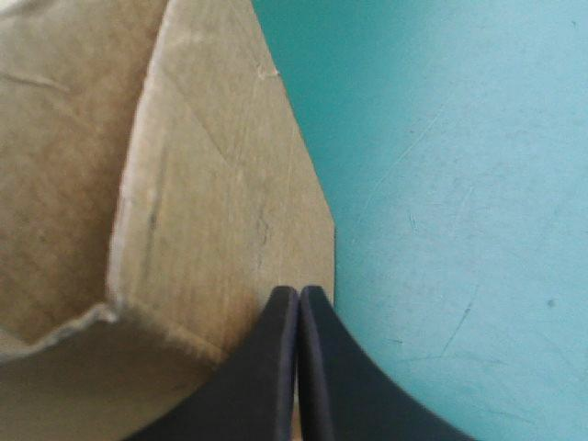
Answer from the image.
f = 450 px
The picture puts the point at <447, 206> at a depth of 25 centimetres.
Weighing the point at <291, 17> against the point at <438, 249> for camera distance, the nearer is the point at <438, 249>.
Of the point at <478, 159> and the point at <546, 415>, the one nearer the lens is the point at <546, 415>.
